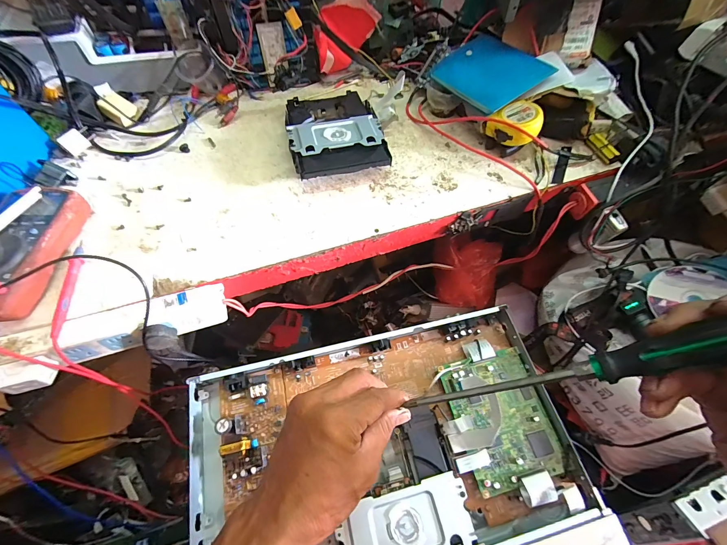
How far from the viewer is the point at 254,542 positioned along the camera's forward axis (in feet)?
0.705

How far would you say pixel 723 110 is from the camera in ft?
1.585

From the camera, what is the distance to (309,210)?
44.0 cm

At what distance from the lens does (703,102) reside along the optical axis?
459 millimetres

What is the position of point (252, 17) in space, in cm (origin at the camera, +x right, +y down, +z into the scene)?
(-16.7, -38.5, 48.5)

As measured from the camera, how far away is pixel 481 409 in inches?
15.43

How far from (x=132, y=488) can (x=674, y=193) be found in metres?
0.991

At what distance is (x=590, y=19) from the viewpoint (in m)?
0.489

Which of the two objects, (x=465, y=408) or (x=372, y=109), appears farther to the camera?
(x=372, y=109)

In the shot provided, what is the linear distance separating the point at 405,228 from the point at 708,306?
0.967 feet

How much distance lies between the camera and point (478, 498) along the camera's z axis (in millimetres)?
359

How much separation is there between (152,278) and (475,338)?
1.368 feet

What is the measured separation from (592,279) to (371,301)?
436 mm

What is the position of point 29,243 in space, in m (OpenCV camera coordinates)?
(-0.369, -0.033, 0.355)

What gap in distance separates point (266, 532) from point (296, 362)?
0.199 m

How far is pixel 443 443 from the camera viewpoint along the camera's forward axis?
0.361m

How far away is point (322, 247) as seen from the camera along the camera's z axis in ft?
1.336

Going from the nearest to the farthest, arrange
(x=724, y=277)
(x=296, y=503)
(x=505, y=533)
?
(x=296, y=503) < (x=505, y=533) < (x=724, y=277)

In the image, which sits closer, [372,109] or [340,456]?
[340,456]

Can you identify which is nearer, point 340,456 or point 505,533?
point 340,456

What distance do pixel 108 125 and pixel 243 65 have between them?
23.4 centimetres

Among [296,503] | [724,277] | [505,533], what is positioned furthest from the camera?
[724,277]

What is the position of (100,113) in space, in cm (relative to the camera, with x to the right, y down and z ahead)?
(-41.2, -24.9, 50.3)
